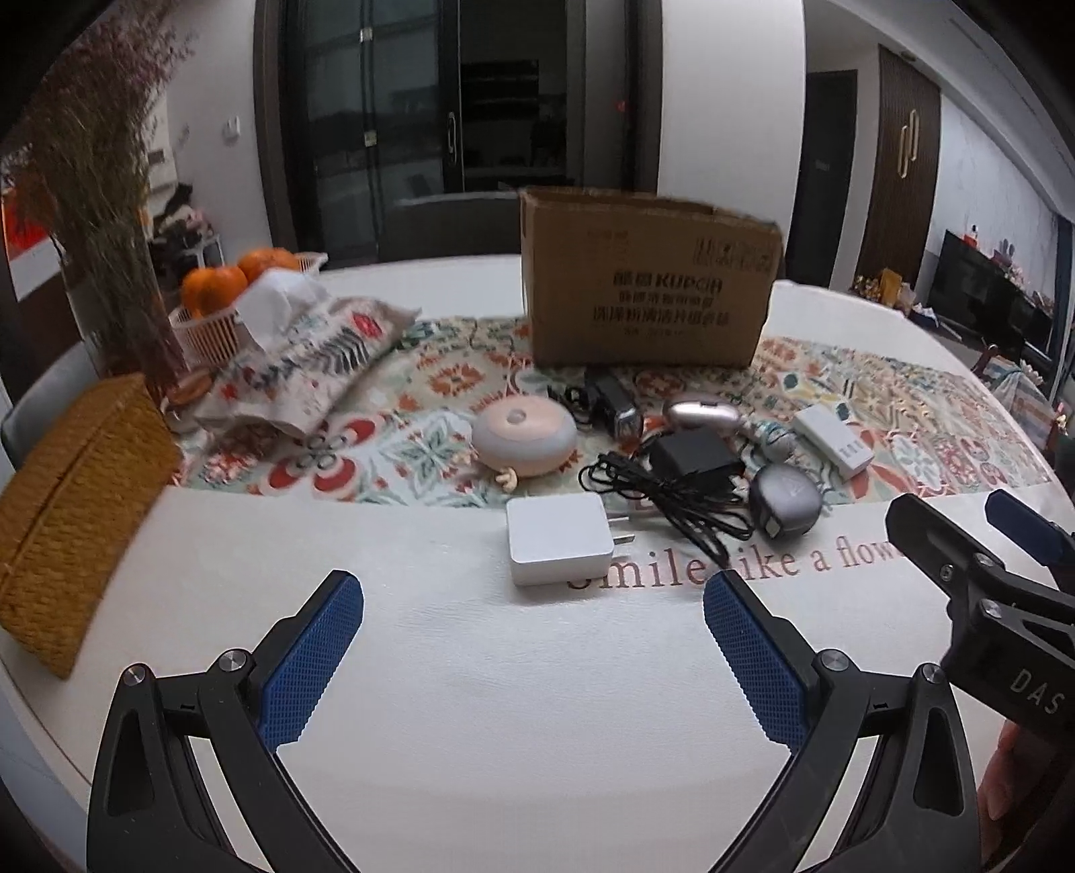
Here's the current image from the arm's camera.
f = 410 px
<question>Between the white power adapter seen at (562, 538) and the cardboard box seen at (625, 277), what's the distance (millimetres)? Tell me briefly.</question>
<answer>Roughly 224 mm.</answer>
<question>How wide do my fingers need to spread to hold the white power adapter seen at (562, 538) (millimetres)? Tell me briefly.</question>
<answer>Maybe 54 mm.</answer>
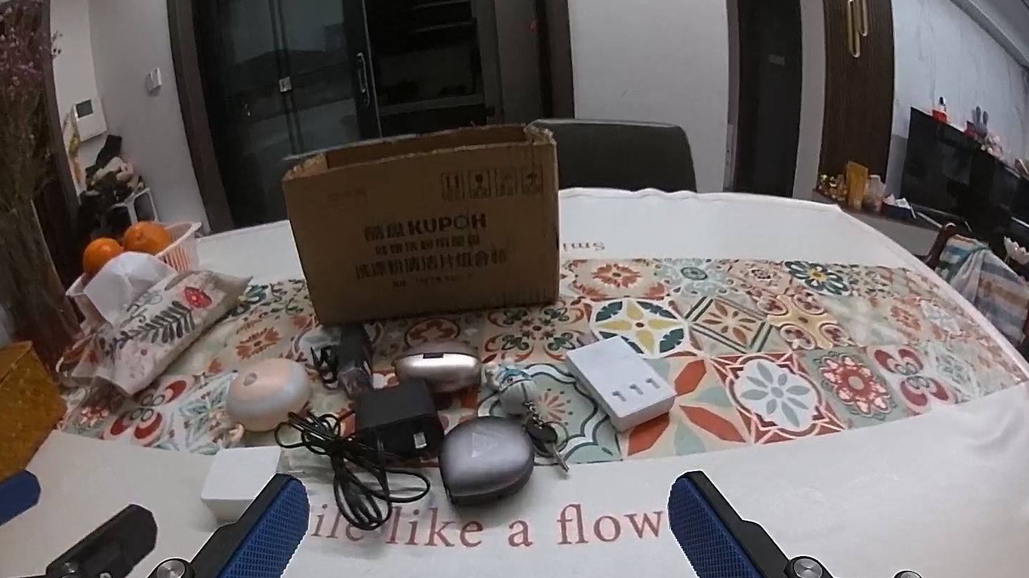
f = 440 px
<question>Between the brown cardboard box seen at (438, 222) and the small silvery oval gadget seen at (446, 366), what's the distance (millimetres)? Tell me briefly.</question>
<answer>Roughly 125 mm.</answer>
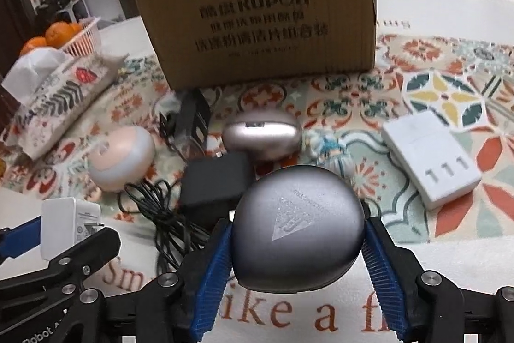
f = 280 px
<question>Between the small silvery oval gadget seen at (299, 221) and the cardboard box seen at (276, 2), what's the distance (millimetres)? Tell me briefly.</question>
<answer>Roughly 200 mm.</answer>
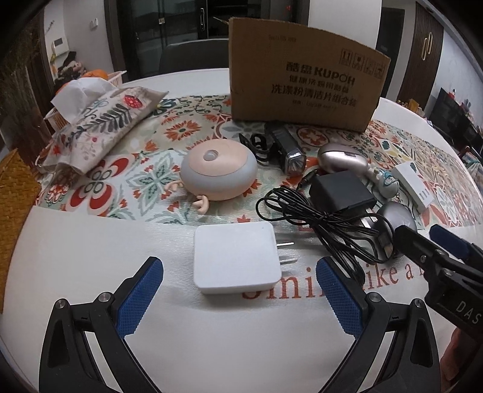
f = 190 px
<question>Between the white power adapter seen at (235, 257) and the cardboard box seen at (292, 73), what's the distance (millimetres)? Tell me briefly.</question>
<answer>Roughly 217 mm.</answer>
